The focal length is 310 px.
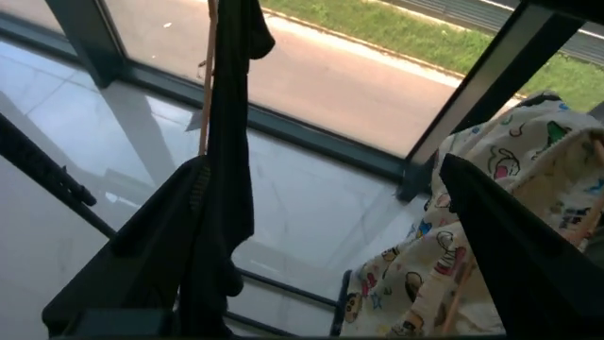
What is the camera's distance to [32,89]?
1147 mm

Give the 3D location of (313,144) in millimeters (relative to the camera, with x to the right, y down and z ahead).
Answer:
(52, -101, 1163)

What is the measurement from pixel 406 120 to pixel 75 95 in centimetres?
125.2

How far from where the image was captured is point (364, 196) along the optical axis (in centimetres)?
110.2

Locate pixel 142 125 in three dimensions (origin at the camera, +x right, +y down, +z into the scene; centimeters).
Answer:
(-59.0, -17.1, 114.2)

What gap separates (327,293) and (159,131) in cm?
82.9

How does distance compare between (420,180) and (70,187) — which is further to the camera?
(420,180)

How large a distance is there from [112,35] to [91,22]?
11.3 cm

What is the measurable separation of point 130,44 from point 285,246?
979 mm

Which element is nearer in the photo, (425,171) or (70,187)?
(70,187)

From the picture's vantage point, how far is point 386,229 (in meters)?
1.052

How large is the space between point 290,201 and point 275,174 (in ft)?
0.387

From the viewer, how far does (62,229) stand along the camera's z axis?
946 mm

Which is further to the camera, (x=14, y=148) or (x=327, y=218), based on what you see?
(x=327, y=218)

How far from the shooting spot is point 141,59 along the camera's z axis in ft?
4.026

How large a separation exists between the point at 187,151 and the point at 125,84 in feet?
1.317

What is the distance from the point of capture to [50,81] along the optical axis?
1.170 metres

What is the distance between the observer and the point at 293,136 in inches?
46.11

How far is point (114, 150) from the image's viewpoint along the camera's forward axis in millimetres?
1082

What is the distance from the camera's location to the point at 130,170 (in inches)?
41.65

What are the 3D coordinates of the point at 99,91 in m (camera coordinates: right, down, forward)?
(-0.784, -0.311, 1.184)
